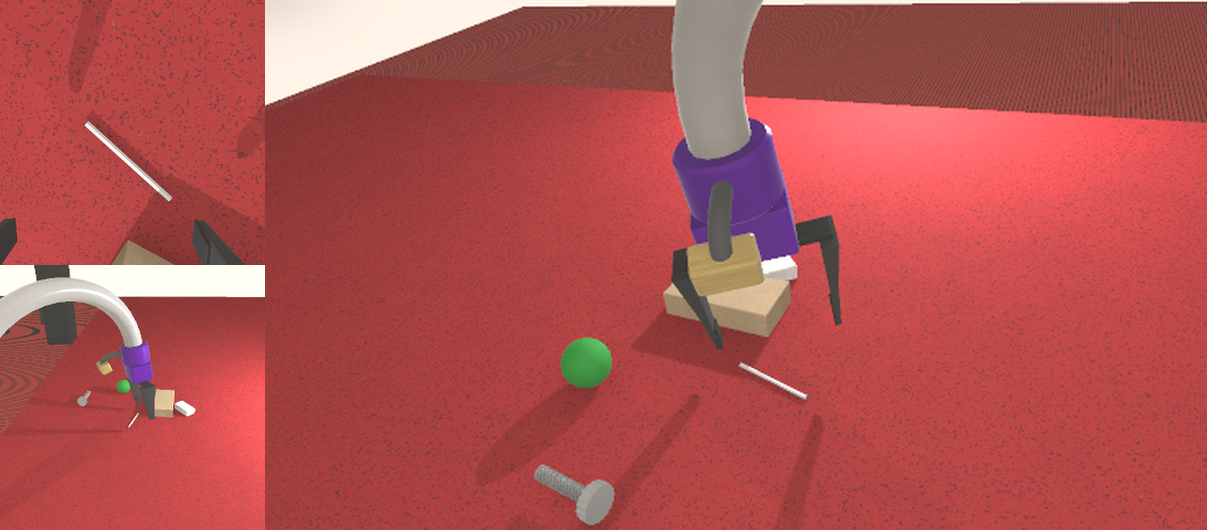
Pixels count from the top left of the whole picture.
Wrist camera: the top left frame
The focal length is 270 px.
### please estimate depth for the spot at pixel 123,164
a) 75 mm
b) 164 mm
b

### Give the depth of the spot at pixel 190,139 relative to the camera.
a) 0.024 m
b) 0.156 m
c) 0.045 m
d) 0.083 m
b

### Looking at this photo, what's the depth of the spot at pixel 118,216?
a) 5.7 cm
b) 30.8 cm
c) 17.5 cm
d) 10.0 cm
c

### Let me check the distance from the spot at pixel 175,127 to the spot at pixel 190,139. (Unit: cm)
1.1 cm

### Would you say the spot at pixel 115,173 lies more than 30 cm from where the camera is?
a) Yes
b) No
b

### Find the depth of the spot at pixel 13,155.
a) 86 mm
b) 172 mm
b

